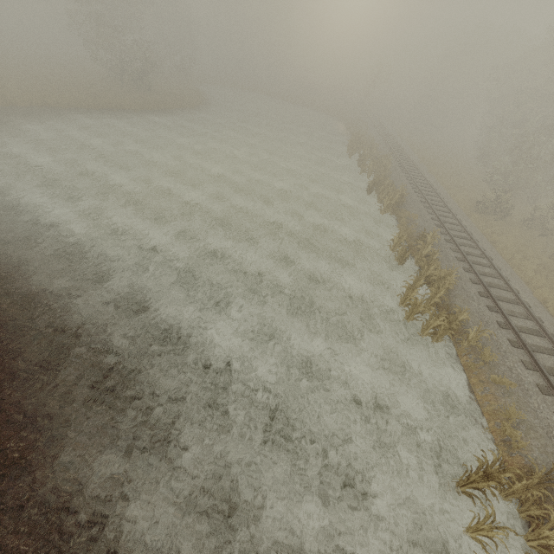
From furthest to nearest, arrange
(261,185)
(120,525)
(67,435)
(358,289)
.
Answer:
(261,185), (358,289), (67,435), (120,525)

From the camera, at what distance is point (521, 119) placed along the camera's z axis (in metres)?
26.7

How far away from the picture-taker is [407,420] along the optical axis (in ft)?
29.4

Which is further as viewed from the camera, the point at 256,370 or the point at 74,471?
the point at 256,370

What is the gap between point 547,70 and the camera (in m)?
30.3

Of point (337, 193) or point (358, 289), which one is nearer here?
point (358, 289)

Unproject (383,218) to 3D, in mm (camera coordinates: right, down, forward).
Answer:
(7848, -4324, 20500)

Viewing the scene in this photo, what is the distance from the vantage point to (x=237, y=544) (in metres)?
6.06

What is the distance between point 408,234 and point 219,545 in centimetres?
1810

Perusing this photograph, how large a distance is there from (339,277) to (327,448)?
8125mm

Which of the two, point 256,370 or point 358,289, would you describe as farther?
point 358,289

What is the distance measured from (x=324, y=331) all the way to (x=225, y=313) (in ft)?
13.2

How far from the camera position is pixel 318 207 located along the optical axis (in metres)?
20.2

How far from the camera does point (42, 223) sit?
13.1 metres

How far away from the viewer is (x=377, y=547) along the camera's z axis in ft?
21.2

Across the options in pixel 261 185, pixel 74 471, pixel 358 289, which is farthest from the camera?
pixel 261 185

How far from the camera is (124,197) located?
16375 mm
